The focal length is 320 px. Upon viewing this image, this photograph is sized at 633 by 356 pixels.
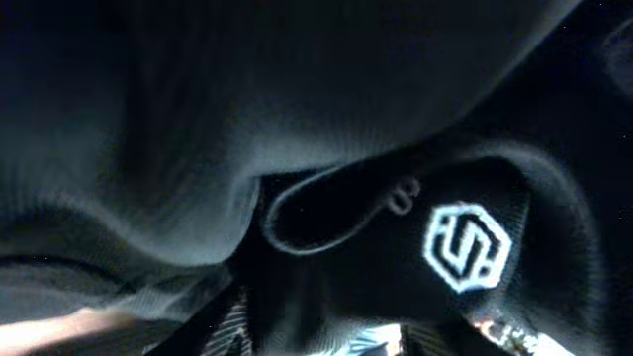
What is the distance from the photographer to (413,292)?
8.9 cm

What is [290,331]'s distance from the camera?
9.5 centimetres

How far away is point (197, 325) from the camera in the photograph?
0.069 meters

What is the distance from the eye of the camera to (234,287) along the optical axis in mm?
92

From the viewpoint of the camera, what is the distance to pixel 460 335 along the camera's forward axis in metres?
0.065

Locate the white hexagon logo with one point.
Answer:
(466, 246)
